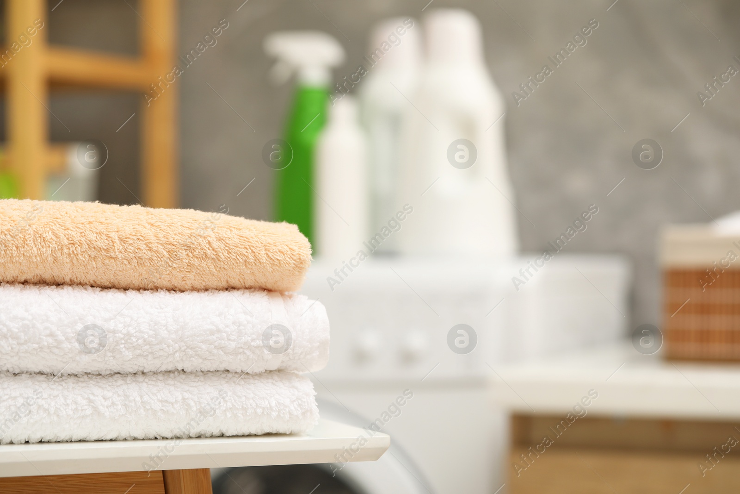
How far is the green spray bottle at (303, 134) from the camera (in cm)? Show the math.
Opposite edges: (311, 30), (311, 241)
Actual size ≈ 22.7 cm
Apparent size = 241 - 30 = 211 px
Focal length ≈ 2260 px
Depth = focal length · actual size / apparent size = 2260 · 22.7 / 211 = 243.1 cm
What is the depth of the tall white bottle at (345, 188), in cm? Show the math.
Opposite edges: (340, 96), (339, 262)
Actual size ≈ 17.5 cm
Apparent size = √((340 - 339)² + (262 - 96)²) = 166 px
Depth = focal length · actual size / apparent size = 2260 · 17.5 / 166 = 238.3 cm
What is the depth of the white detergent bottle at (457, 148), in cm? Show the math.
Opposite edges: (457, 9), (457, 256)
Actual size ≈ 26.0 cm
Apparent size = 256 - 9 = 247 px
Depth = focal length · actual size / apparent size = 2260 · 26.0 / 247 = 237.9 cm
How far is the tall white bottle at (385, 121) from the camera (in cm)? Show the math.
Opposite edges: (404, 17), (370, 249)
Actual size ≈ 25.3 cm
Apparent size = √((404 - 370)² + (249 - 17)²) = 234 px
Depth = focal length · actual size / apparent size = 2260 · 25.3 / 234 = 244.4 cm
